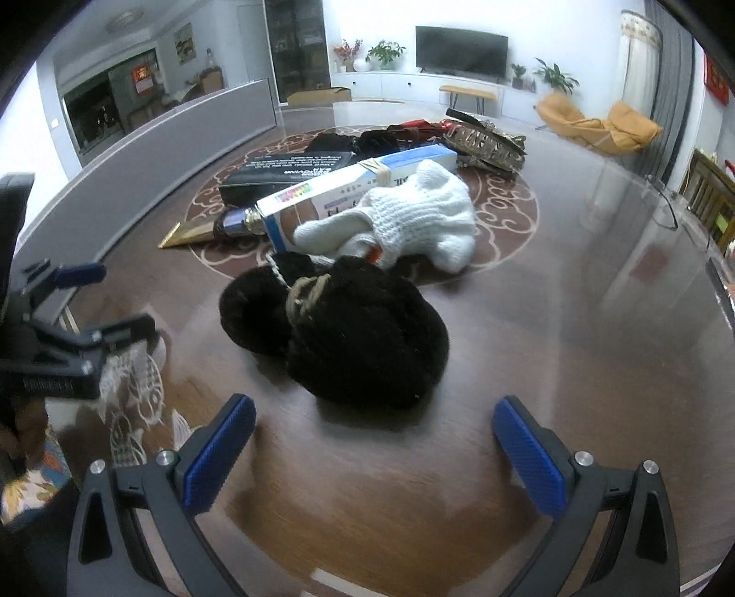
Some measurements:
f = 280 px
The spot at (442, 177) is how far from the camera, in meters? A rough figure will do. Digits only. 0.15
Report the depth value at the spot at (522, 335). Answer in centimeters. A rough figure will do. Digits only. 14
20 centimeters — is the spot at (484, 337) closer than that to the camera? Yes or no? yes
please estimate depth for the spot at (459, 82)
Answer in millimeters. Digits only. 1918
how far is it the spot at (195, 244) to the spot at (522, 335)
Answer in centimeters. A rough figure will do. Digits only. 26
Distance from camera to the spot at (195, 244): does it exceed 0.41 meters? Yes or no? no
